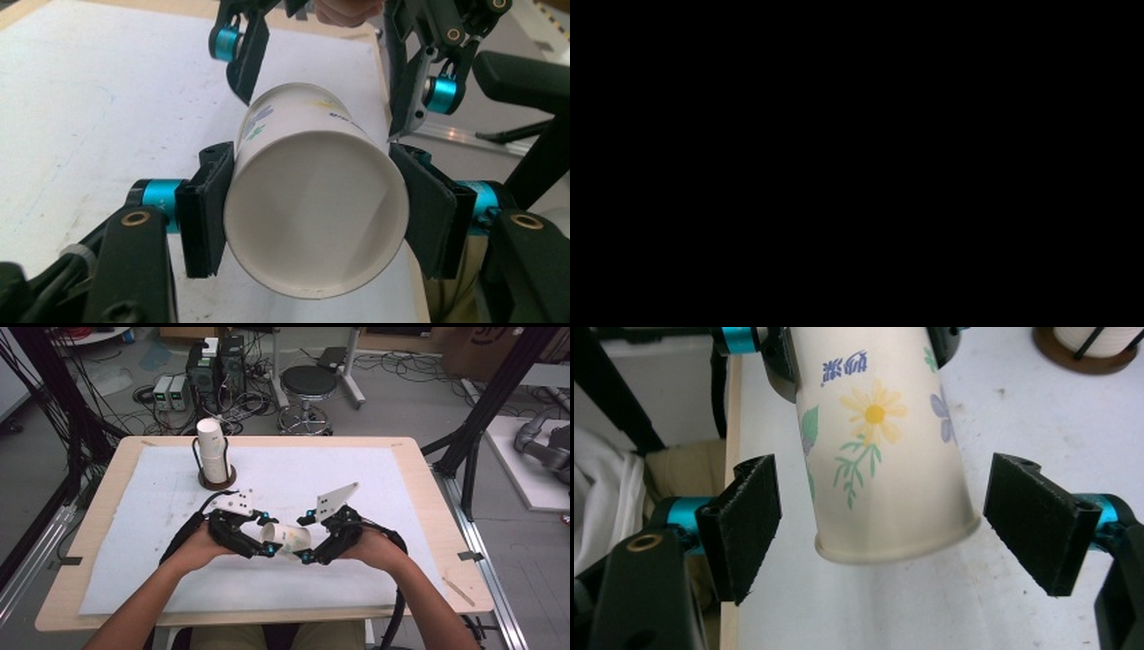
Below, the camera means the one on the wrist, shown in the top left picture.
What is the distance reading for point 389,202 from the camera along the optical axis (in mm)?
81

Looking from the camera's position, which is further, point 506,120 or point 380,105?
point 506,120

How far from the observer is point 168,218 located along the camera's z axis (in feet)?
0.255

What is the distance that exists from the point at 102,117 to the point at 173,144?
8.4 cm

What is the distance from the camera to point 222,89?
346 mm

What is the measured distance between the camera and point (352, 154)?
3.07 inches

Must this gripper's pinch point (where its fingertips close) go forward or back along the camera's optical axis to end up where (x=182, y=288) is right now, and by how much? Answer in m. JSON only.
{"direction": "forward", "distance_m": 0.088}

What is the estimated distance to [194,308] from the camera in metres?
0.195

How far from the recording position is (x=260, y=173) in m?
0.080

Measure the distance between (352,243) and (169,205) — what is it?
0.052 m

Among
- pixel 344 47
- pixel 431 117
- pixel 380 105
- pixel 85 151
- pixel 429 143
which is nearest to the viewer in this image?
pixel 85 151

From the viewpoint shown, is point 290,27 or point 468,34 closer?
point 468,34

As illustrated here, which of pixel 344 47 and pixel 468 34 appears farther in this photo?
pixel 344 47

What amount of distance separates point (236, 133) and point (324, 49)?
8.53 inches

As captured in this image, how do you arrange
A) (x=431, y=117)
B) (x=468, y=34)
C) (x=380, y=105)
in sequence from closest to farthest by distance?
(x=468, y=34) → (x=380, y=105) → (x=431, y=117)

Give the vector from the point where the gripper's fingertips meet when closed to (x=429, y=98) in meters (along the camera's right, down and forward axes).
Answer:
(0.054, -0.035, 0.015)

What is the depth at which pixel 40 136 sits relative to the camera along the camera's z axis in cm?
27.6

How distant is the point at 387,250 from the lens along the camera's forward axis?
8.5cm

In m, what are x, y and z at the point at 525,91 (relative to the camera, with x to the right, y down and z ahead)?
(0.256, -0.075, 0.309)

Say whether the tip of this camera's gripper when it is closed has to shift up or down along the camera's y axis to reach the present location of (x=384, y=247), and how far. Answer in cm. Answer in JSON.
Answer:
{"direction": "down", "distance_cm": 1.8}

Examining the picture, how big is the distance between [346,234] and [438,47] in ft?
0.309

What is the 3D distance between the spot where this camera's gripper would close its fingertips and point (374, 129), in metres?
0.234

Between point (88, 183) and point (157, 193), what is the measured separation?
21.9 cm

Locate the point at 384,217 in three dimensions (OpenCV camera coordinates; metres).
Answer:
(0.028, 0.016, 0.082)

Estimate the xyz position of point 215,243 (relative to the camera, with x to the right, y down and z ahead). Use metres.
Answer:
(-0.019, 0.023, 0.081)

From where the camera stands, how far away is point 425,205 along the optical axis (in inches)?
3.13

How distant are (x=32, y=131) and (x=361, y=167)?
0.333m
